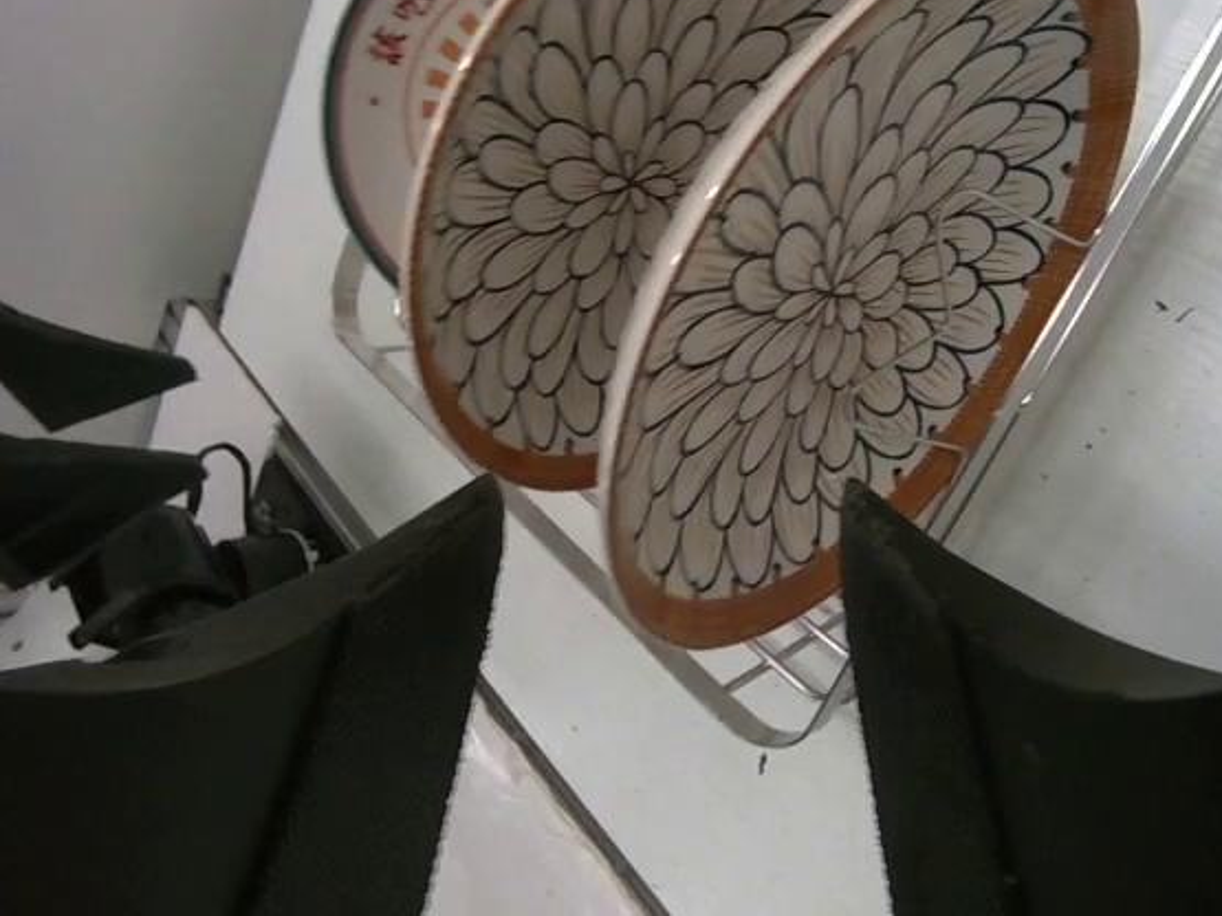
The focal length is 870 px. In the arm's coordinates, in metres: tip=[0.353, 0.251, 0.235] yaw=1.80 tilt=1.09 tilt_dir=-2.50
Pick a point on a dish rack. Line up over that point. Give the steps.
Dish rack: pixel (776, 685)
Going straight down, the gripper lands at: (1041, 476)
Error right in the picture ~ -0.120 m
Error up in the picture ~ -0.097 m
Picture right, in the arm's axes = (cos(yaw), sin(yaw)) = (cos(1.80), sin(1.80)) = (-0.227, 0.974)
Picture up, in the arm's axes = (-sin(yaw), cos(yaw)) = (-0.974, -0.227)
Move = error right * picture right + error up * picture up = -0.120 * (-0.227, 0.974) + (-0.097) * (-0.974, -0.227) = (0.122, -0.095) m
New position = tip + move = (0.353, 0.251) + (0.122, -0.095) = (0.475, 0.156) m
Distance to move = sqrt(0.122**2 + (-0.095)**2) = 0.155 m
Lined up already (within 0.02 m)? 0.155 >= 0.02, so no
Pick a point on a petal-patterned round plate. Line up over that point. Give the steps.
Petal-patterned round plate: pixel (789, 349)
Going straight down, the gripper lands at: (1041, 476)
Error right in the picture ~ -0.032 m
Error up in the picture ~ 0.036 m
Picture right, in the arm's axes = (cos(yaw), sin(yaw)) = (cos(1.80), sin(1.80)) = (-0.227, 0.974)
Picture up, in the arm's axes = (-sin(yaw), cos(yaw)) = (-0.974, -0.227)
Move = error right * picture right + error up * picture up = -0.032 * (-0.227, 0.974) + 0.036 * (-0.974, -0.227) = (-0.028, -0.039) m
New position = tip + move = (0.353, 0.251) + (-0.028, -0.039) = (0.325, 0.212) m
Distance to move = sqrt((-0.028)**2 + (-0.039)**2) = 0.048 m
Lined up already (within 0.02 m)? 0.048 >= 0.02, so no
